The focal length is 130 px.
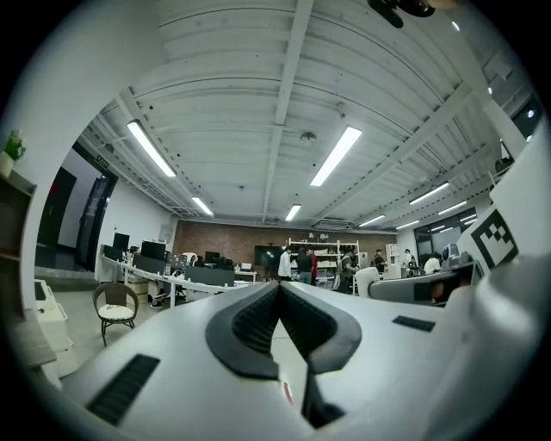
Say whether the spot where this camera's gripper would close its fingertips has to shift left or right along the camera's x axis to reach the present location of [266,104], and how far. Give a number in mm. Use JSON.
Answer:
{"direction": "left", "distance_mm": 115}

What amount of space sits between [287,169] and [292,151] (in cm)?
45.5

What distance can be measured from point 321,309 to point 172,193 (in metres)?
4.18

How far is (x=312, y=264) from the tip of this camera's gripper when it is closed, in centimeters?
369.4

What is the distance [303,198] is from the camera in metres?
3.51

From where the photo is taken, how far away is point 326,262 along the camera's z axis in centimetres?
427.6

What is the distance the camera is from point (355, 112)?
1.19 metres

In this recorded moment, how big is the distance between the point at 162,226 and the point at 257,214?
3483 millimetres

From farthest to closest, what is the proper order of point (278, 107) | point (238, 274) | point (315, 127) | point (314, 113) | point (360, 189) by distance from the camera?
1. point (238, 274)
2. point (360, 189)
3. point (315, 127)
4. point (314, 113)
5. point (278, 107)

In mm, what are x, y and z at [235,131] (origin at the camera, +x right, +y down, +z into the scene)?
(-569, -1255, 1596)

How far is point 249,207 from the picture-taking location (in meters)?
4.19

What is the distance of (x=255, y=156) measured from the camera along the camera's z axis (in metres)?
2.08

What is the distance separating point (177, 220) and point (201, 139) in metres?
4.17

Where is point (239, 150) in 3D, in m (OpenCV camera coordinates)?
(-0.588, -1.140, 1.948)

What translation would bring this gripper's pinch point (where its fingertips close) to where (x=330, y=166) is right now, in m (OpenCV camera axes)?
(0.767, -0.807, 1.583)

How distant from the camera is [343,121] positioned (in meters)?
1.35

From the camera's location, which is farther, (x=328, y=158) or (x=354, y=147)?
(x=354, y=147)

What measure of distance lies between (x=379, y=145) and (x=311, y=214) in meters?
3.15

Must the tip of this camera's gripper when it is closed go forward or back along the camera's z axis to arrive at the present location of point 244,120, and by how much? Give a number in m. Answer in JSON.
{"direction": "forward", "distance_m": 1.322}

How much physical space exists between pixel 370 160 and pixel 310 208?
238.1 cm

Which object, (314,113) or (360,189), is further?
(360,189)

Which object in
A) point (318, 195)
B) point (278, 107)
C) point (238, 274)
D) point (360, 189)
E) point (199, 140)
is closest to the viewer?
point (278, 107)

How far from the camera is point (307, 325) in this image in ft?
0.21

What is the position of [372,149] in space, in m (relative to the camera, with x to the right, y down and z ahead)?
(1.595, -1.159, 1.696)

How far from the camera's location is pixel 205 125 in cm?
144.7

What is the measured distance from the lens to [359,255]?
4.38 meters

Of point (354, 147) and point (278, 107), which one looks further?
point (354, 147)
